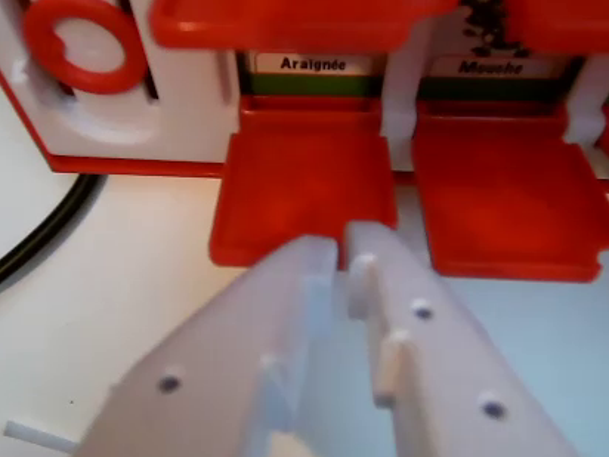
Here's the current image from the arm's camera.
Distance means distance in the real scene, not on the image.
Determine the distance from point column 59, row 30 to point column 33, row 423. Tell me briefly. approx 9.8 centimeters
Range to the spot at column 40, row 437? Tell me briefly. Depth: 12.9 centimeters.
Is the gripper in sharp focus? No, the gripper in the foreground looks blurry.
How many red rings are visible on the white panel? One
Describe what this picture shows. A pale two-fingered gripper reaches toward a red and white toy with open red flaps and French labels, resting on a pale surface with a black cable at the left.
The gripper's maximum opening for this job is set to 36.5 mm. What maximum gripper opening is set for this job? 36.5 mm
